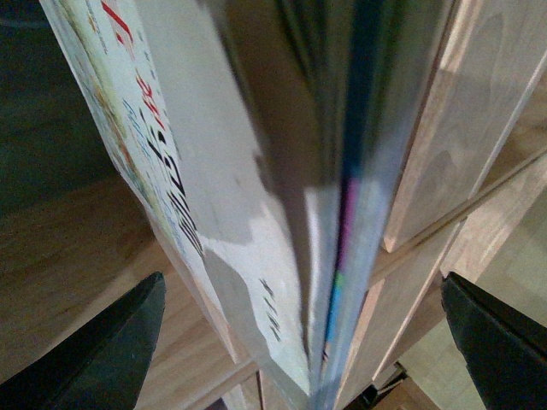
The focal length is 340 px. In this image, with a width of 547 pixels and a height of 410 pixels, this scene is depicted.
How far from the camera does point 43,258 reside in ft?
1.201

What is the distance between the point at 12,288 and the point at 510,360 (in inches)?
16.14

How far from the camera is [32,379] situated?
62 mm

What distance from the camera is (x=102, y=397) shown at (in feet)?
0.234

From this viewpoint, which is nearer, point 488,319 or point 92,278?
point 488,319

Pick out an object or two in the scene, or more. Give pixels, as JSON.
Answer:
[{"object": "paperback", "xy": [223, 171]}]

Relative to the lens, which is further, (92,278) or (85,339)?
(92,278)

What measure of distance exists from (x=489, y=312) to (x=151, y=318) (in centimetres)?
8.6

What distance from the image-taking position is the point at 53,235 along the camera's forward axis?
394mm

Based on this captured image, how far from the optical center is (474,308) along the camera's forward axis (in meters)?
0.087

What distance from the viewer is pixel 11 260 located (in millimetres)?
363

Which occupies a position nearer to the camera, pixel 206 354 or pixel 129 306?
pixel 129 306

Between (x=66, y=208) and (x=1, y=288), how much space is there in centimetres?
12.3

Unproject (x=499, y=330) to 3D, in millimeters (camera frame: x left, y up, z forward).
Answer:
(-53, -28, 79)

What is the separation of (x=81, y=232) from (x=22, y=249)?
0.061 metres

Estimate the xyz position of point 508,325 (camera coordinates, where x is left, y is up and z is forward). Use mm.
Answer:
(-54, -27, 77)

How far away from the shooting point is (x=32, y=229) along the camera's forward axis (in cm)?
40.1

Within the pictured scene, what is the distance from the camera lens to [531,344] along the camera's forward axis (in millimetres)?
72
